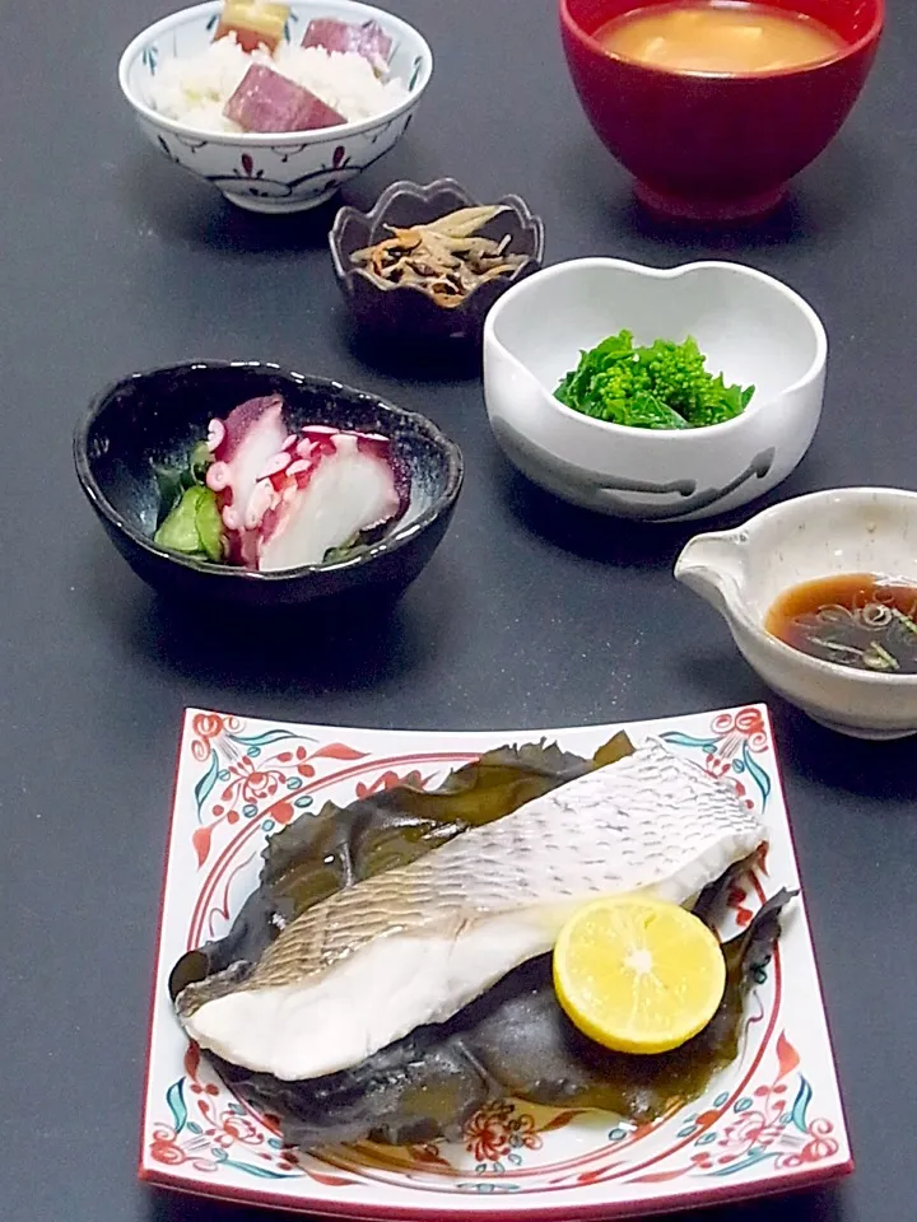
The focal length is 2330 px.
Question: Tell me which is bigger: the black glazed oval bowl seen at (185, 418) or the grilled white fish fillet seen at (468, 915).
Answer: The grilled white fish fillet

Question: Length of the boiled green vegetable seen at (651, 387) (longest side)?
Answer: 0.063 meters

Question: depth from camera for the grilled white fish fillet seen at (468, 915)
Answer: 0.630 meters

